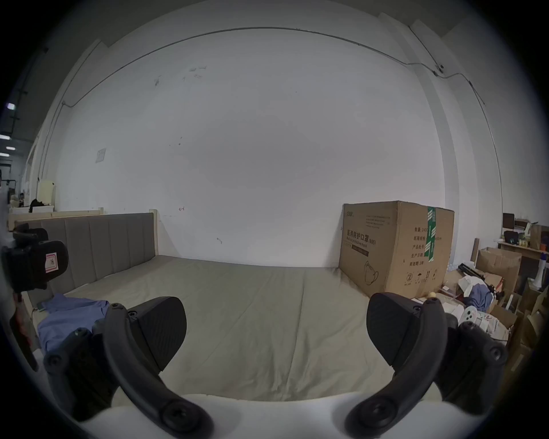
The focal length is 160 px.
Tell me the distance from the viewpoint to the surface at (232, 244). The depth is 46.6in.
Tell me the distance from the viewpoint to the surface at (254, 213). The depth is 46.1in.
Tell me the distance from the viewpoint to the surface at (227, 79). The depth is 43.0in.
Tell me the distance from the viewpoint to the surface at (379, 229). The depth is 27.8in.
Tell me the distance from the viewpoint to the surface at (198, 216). The depth is 46.1in.
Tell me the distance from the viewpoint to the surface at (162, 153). The depth is 44.6in.
